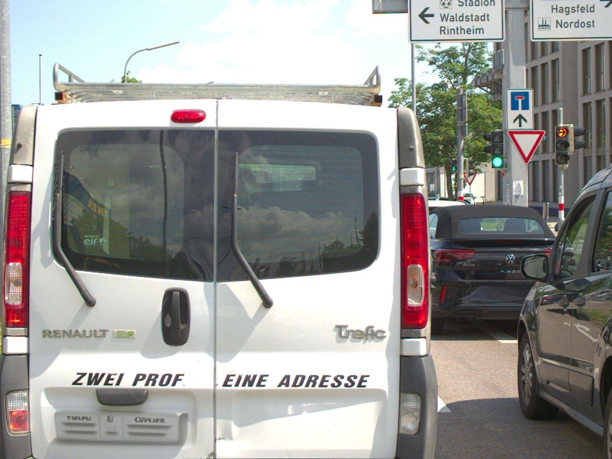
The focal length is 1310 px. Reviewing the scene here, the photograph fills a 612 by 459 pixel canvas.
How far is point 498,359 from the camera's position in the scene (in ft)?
43.1

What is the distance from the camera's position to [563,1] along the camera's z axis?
28.5 metres

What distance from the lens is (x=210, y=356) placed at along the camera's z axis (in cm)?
523

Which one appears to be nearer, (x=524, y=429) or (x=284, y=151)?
(x=284, y=151)

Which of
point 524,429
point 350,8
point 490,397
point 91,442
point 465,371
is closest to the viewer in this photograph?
point 91,442

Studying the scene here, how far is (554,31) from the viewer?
93.5 feet

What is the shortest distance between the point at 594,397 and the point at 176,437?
9.81ft

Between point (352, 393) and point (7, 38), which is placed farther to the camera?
point (7, 38)

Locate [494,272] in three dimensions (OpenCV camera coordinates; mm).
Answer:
(2099, 472, 14644)

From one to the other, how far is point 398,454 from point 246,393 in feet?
2.20

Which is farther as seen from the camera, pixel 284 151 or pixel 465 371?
pixel 465 371

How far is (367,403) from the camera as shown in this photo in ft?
17.1

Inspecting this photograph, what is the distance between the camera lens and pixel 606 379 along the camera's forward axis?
7.16m

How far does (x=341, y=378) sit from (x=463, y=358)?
8.06 metres

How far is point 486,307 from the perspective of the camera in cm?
1436

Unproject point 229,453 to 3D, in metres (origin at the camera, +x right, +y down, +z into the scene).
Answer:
(-0.30, 0.89, 5.23)

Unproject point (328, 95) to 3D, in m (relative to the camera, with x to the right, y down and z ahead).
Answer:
(0.10, -0.55, 5.47)

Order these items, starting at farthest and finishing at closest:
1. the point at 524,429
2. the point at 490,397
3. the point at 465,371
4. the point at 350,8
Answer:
the point at 350,8
the point at 465,371
the point at 490,397
the point at 524,429

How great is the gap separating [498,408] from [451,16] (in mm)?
19376

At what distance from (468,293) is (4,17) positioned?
19.1ft

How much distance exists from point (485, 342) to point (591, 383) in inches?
283

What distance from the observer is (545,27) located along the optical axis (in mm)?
28518

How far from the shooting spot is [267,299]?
517cm
